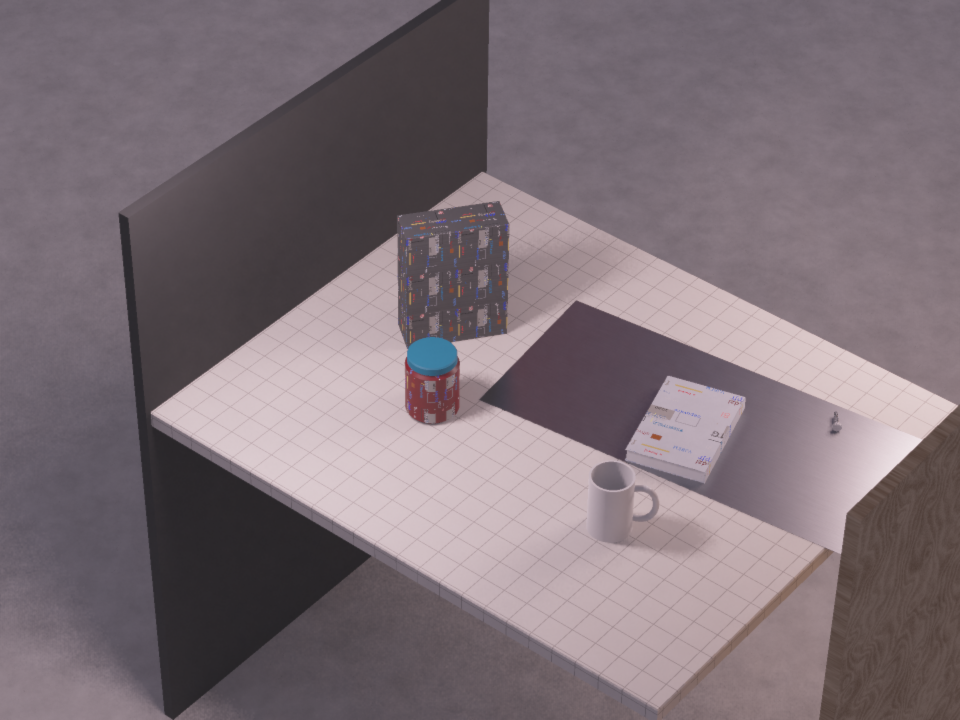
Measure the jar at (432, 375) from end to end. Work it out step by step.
True size: about 13.0 cm
Endpoints: (432, 337), (432, 423)
Size in the image = 423 - 337 = 86 px
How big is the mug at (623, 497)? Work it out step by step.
True size: about 11.1 cm
Endpoints: (621, 540), (625, 463)
Size in the image = sqrt((625 - 621)^2 + (540 - 463)^2) = 77 px
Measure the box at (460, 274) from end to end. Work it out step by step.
True size: about 16.9 cm
Endpoints: (398, 275), (507, 274)
Size in the image = sqrt((507 - 398)^2 + (275 - 274)^2) = 109 px
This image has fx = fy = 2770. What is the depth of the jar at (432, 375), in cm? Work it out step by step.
Depth = focal length * true size / size in the image = 2770 * 13.0 / 86 = 418.7 cm
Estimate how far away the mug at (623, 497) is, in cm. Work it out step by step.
Depth = focal length * true size / size in the image = 2770 * 11.1 / 77 = 399.3 cm
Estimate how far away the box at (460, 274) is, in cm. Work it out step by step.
Depth = focal length * true size / size in the image = 2770 * 16.9 / 109 = 429.5 cm
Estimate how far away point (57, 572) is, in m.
4.88
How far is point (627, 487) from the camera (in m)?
3.92
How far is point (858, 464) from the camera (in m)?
4.11
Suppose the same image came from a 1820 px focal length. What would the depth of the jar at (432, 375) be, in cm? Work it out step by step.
Depth = focal length * true size / size in the image = 1820 * 13.0 / 86 = 275.1 cm
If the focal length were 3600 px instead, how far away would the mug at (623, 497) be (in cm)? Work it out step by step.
Depth = focal length * true size / size in the image = 3600 * 11.1 / 77 = 519.0 cm
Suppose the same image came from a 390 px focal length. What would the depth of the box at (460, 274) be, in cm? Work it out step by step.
Depth = focal length * true size / size in the image = 390 * 16.9 / 109 = 60.5 cm
